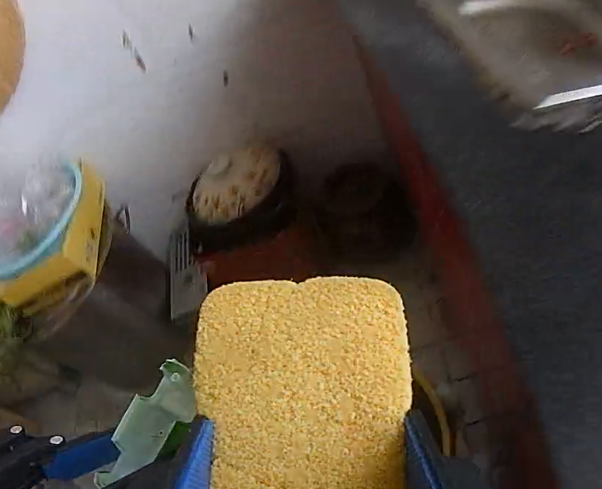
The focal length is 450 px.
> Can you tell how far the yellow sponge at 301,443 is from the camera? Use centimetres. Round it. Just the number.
11
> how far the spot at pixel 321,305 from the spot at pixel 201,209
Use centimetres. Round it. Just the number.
83
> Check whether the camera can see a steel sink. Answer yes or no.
yes
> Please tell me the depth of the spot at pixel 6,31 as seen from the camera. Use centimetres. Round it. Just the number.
64
